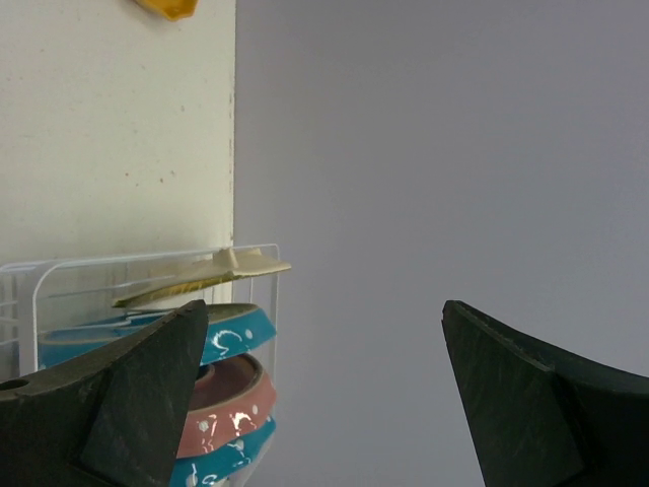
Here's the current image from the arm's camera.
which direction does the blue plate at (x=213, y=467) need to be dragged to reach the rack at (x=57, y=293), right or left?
Left
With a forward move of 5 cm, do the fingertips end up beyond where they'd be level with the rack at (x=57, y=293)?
No
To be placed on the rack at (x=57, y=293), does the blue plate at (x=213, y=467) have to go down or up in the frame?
Up
